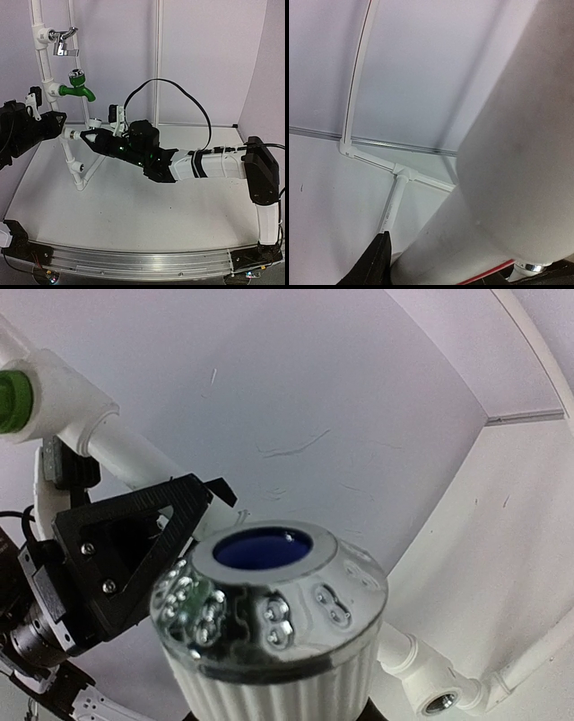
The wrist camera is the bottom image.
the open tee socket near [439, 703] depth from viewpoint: 168 millimeters
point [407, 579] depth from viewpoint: 488 millimeters
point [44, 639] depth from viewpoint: 142 millimeters
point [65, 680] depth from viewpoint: 348 millimeters
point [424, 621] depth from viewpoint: 399 millimeters
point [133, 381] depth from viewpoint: 435 millimeters
